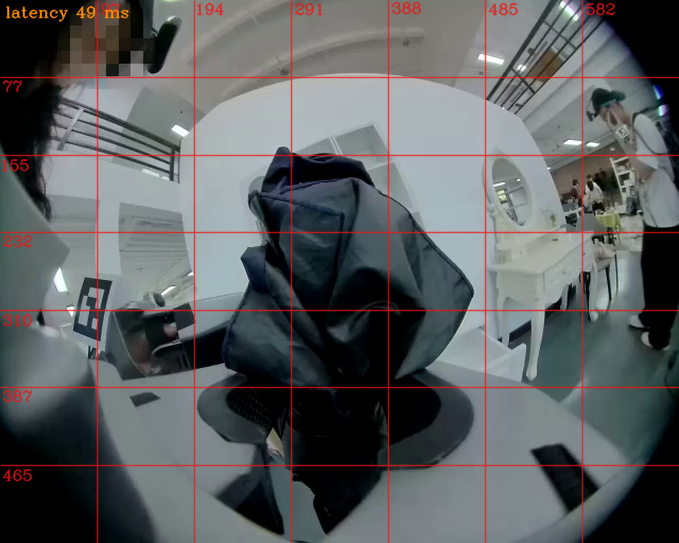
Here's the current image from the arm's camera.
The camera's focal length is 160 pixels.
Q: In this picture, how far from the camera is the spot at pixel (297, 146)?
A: 1.042 m.
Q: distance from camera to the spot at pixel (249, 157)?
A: 1.115 m.
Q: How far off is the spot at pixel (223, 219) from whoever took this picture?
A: 1.247 m.
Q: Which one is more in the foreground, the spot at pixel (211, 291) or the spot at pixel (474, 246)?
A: The spot at pixel (474, 246).
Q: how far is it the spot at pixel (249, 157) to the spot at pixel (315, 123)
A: 0.627 m.
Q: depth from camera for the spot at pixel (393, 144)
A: 0.949 m.
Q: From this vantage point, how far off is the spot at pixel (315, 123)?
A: 0.982 m.
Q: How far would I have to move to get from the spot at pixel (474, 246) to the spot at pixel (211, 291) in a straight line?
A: 2.302 m.
